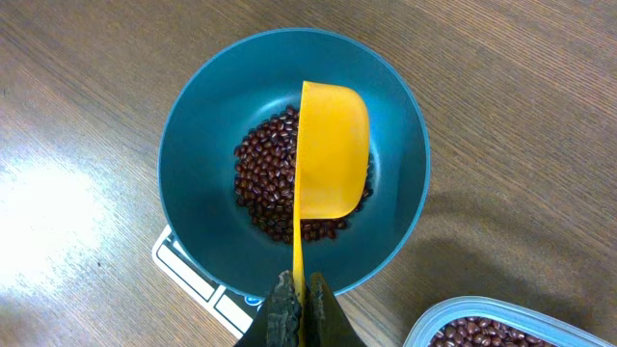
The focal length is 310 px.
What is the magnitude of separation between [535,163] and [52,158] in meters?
0.475

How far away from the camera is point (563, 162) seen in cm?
25.9

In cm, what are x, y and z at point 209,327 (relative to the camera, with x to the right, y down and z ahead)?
(-8.9, 14.3, 28.8)

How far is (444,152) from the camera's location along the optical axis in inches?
10.79

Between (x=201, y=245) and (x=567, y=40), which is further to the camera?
(x=567, y=40)

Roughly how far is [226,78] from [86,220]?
23.1cm

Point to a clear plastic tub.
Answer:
(451, 308)

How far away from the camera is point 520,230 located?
0.844ft

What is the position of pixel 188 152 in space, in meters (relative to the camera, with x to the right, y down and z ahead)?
(-0.083, -0.014, 0.222)

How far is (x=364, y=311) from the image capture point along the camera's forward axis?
0.268 metres

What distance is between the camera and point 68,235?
1.059 feet

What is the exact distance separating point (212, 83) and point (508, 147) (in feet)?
0.811

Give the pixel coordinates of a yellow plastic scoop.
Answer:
(332,149)

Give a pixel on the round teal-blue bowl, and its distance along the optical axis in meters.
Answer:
(198, 145), 0.228 meters

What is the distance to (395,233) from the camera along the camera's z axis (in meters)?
0.184

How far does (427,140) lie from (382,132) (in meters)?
0.053

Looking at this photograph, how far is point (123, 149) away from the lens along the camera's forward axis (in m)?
0.324

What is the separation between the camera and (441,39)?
28.7 cm

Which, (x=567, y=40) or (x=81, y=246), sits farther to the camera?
(x=81, y=246)

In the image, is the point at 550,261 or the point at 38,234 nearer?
the point at 550,261
